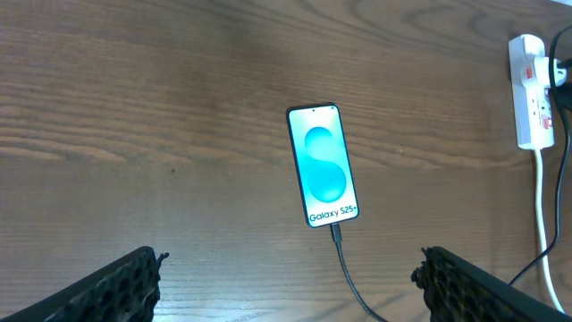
Operator: Looking at this photo, what's the depth of the white adapter near (527, 55)?
Robot: approximately 50.3 cm
Operator: Quick check: how far is the white adapter near (527, 55) from the phone near (315, 120)?
Robot: approximately 42.0 cm
Operator: what is distance of the phone to the camera
Robot: approximately 39.1 cm
